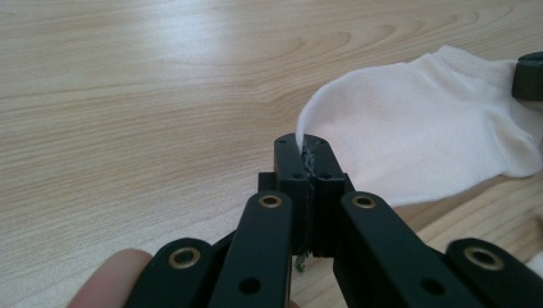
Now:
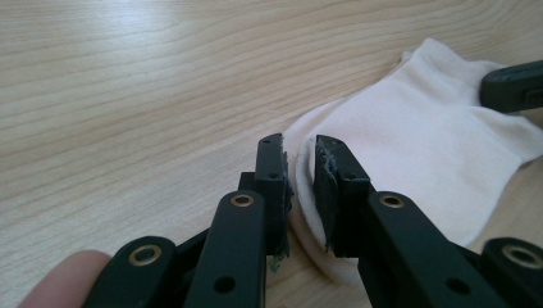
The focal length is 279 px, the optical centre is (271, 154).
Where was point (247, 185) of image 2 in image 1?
on the gripper
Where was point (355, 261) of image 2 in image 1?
on the gripper
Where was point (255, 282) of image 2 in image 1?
on the gripper
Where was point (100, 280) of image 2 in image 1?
on the gripper
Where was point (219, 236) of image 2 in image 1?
on the gripper
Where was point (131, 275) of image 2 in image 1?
on the gripper
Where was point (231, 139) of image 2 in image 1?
out of view
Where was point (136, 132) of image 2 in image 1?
out of view
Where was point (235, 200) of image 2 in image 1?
on the gripper
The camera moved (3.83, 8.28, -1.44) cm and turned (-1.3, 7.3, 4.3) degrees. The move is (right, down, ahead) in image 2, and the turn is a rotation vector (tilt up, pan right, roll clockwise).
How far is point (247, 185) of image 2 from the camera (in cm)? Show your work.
Match in image 1: it moves with the camera, so can't triangulate
Estimated depth ≈ 8.4 cm
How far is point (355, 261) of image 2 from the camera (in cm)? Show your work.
Match in image 1: it moves with the camera, so can't triangulate
Estimated depth ≈ 9.1 cm
